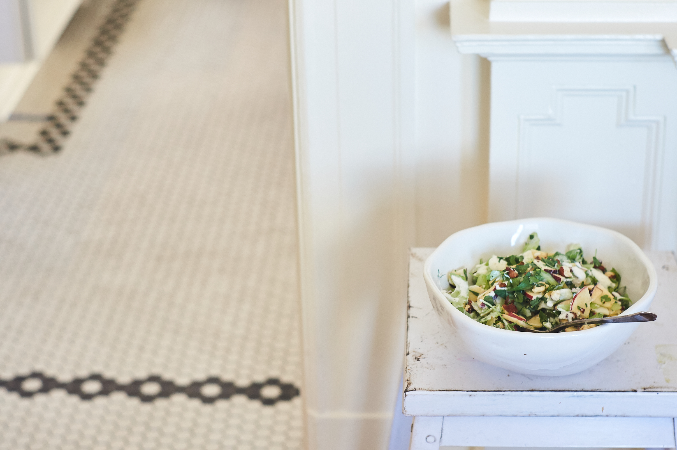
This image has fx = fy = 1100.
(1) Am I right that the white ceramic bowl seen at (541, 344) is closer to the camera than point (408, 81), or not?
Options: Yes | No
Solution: Yes
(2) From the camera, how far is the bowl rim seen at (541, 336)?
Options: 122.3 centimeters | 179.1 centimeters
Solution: 122.3 centimeters
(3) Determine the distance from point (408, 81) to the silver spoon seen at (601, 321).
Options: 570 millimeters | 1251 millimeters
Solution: 570 millimeters
